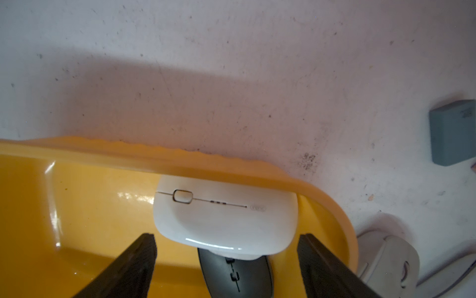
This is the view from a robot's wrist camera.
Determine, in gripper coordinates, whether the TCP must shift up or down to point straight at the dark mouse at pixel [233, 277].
down
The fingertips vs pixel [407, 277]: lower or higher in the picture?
higher
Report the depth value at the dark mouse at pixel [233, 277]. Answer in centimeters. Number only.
13.3
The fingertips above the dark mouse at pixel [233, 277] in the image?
yes
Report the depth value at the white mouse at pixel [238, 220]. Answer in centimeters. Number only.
10.5
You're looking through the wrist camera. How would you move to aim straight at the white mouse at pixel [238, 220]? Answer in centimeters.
right: 0.3 / up: 0.3
